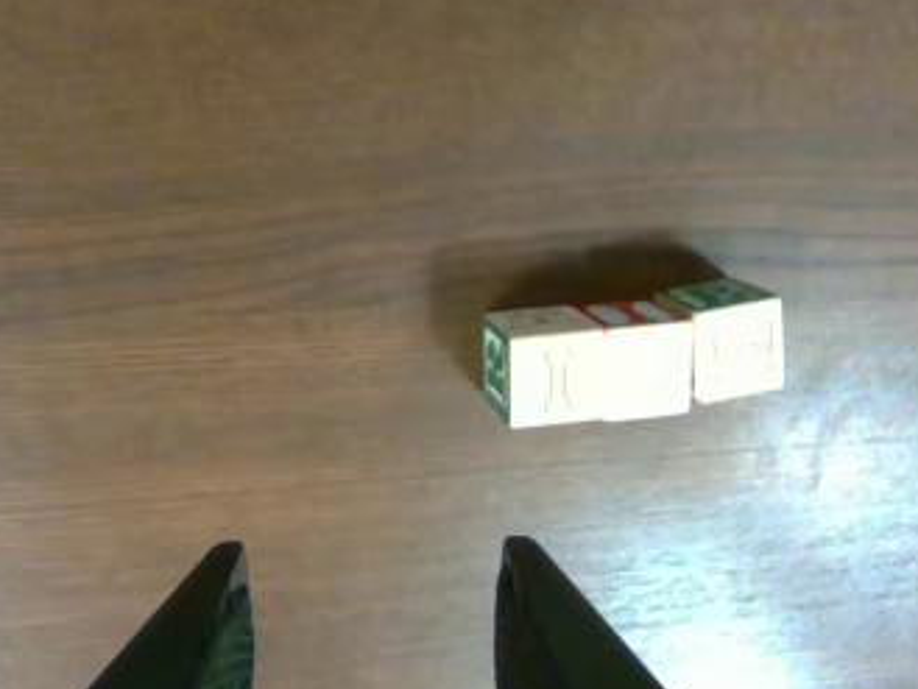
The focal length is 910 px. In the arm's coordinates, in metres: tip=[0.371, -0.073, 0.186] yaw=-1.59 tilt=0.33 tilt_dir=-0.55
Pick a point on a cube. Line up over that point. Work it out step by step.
Cube: pixel (729, 308)
Going straight down, the gripper lands at: (273, 267)
Gap right in the image ≈ 0.141 m
Gap up in the image ≈ -0.011 m
Image right, in the arm's axes = (cos(yaw), sin(yaw)) = (cos(-1.59), sin(-1.59)) = (-0.019, -1.000)
Image up, in the arm's axes = (-sin(yaw), cos(yaw)) = (1.000, -0.019)
Move = gap right * image right + gap up * image up = 0.141 * (-0.019, -1.000) + (-0.011) * (1.000, -0.019) = (-0.014, -0.141) m
New position = tip + move = (0.371, -0.073) + (-0.014, -0.141) = (0.357, -0.214) m
Length of the move = sqrt((-0.014)^2 + (-0.141)^2) = 0.142 m
Lined up before moving (within 0.02 m)? 0.142 >= 0.02, so no
